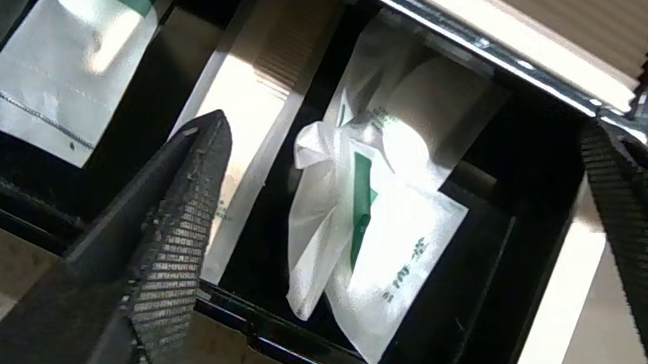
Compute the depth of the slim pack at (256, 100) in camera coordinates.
Looks like 19.7 cm.

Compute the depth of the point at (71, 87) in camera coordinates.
Looks like 18.9 cm.

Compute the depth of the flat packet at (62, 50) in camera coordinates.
Looks like 18.6 cm.

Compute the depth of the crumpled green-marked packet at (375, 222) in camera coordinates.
Looks like 19.0 cm.

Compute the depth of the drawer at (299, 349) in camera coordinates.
Looks like 17.7 cm.

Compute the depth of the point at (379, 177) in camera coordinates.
Looks like 19.1 cm.

